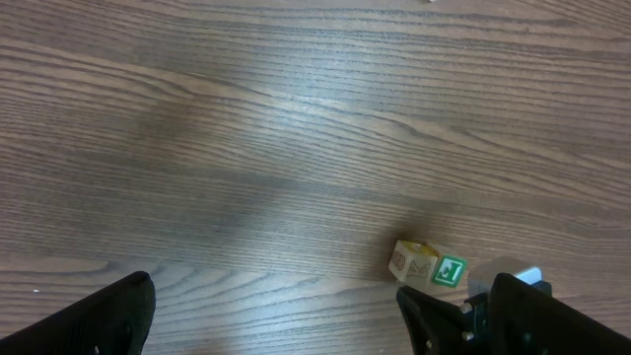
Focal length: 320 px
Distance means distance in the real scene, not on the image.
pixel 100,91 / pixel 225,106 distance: 9.1 cm
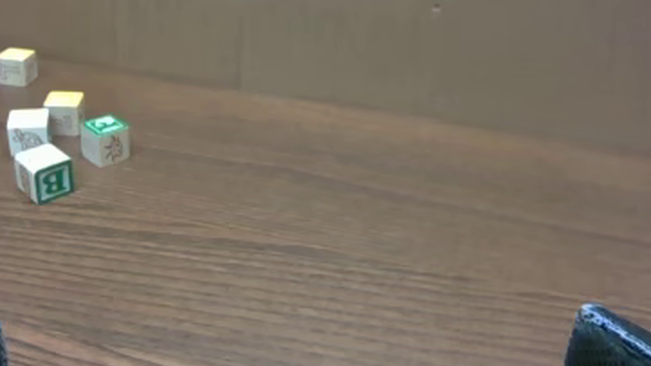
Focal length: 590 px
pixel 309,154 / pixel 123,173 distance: 16.3 cm
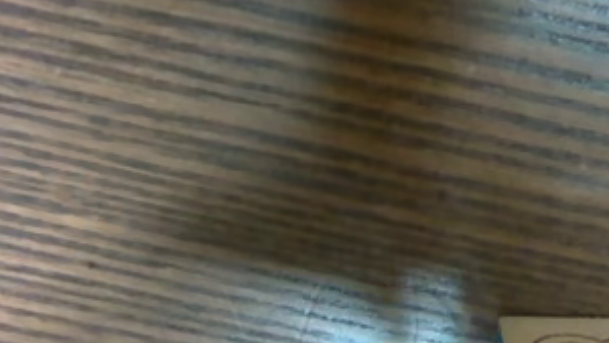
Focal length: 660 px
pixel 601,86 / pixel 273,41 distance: 4.8 cm
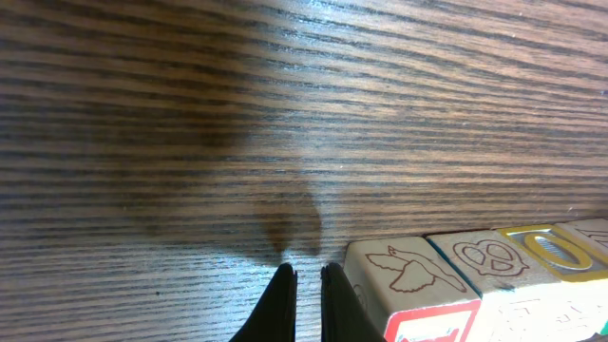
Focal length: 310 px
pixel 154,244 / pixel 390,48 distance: 8.6 cm
